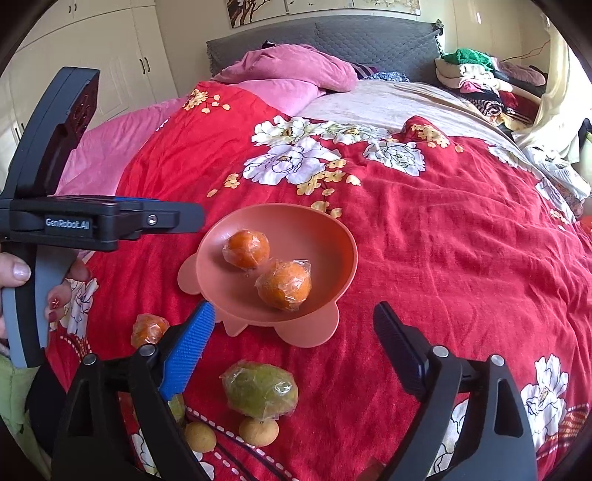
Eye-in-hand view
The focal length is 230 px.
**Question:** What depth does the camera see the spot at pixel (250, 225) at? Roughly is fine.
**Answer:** approx. 10 in

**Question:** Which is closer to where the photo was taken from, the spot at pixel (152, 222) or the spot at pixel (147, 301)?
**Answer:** the spot at pixel (152, 222)

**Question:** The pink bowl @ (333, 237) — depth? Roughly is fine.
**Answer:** approx. 8 in

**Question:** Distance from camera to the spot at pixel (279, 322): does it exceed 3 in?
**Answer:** yep

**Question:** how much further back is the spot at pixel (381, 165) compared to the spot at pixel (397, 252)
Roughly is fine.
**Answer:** approx. 4 in

